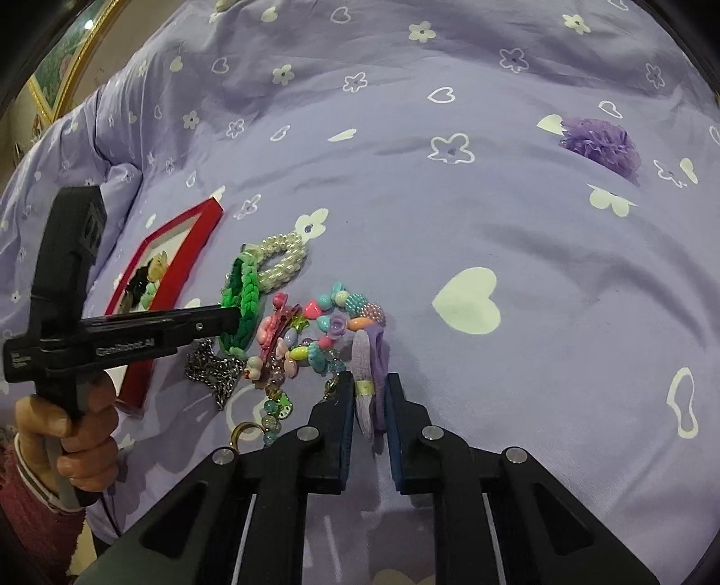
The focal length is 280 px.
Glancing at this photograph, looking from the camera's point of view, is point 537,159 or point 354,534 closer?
point 354,534

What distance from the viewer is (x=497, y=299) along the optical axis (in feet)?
0.437

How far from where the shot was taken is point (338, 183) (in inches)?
9.46

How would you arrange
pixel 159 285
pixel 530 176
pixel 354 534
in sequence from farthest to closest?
pixel 159 285
pixel 530 176
pixel 354 534

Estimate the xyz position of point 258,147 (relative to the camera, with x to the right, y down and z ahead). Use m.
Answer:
(-0.173, -0.259, 0.367)

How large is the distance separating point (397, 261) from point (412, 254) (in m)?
0.011

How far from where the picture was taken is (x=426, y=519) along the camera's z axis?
0.086 m

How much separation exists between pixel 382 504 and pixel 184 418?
0.156m

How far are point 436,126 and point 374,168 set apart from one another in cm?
8.9

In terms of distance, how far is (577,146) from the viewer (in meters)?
0.157

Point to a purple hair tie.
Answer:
(376, 360)

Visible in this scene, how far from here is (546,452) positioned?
0.278 ft

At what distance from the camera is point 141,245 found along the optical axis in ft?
1.218

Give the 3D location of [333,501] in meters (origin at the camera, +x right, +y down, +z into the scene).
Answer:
(-0.014, 0.087, 0.102)

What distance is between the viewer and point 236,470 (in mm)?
61

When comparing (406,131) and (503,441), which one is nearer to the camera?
(503,441)

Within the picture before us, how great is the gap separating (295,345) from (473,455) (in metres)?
0.122

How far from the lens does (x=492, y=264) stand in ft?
0.470

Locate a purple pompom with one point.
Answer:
(601, 144)
